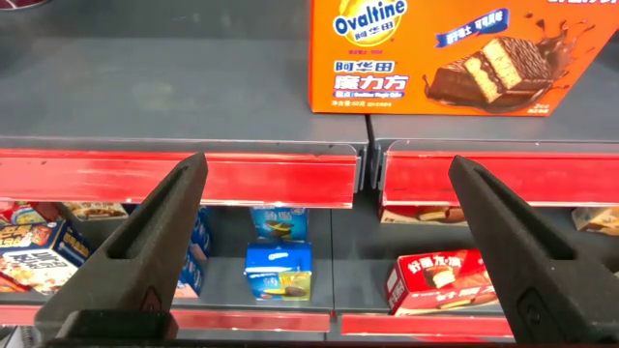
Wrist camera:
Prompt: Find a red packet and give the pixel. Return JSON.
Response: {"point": [440, 280]}

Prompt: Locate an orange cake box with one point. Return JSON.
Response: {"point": [455, 53]}

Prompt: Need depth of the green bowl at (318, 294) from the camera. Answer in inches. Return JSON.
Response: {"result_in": null}

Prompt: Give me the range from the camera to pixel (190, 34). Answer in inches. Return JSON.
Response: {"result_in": 12.2}

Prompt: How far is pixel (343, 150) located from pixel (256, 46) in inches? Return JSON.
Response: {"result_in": 5.8}

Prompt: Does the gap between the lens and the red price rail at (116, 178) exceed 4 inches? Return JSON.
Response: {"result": true}

